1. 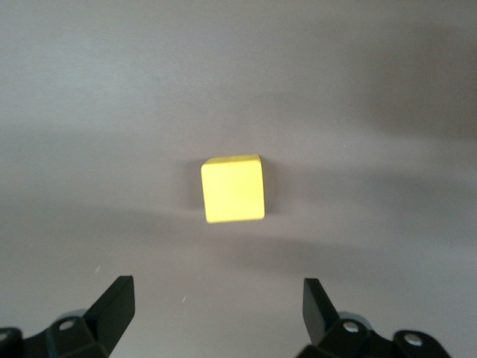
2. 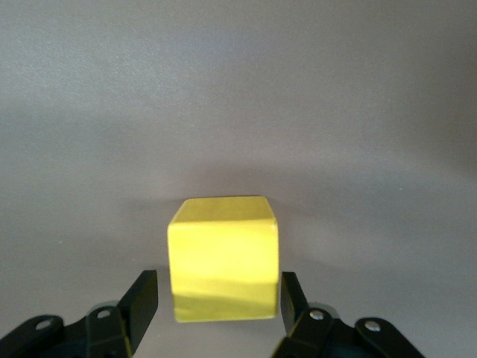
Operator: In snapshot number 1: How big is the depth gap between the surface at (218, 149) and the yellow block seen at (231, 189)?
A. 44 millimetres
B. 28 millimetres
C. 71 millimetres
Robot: A.
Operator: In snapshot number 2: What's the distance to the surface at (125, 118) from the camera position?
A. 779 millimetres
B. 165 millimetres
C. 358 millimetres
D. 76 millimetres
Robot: B.
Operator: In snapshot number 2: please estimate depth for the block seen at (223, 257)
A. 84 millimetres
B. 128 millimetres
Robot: B.
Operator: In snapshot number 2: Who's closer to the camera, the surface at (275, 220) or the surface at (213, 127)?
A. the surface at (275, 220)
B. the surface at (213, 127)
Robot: A.
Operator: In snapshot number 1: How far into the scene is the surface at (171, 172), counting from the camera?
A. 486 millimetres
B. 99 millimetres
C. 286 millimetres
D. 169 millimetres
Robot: C.
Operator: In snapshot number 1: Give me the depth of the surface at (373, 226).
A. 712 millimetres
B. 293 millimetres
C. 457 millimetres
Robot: B.
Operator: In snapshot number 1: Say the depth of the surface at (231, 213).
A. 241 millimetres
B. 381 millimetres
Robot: A.
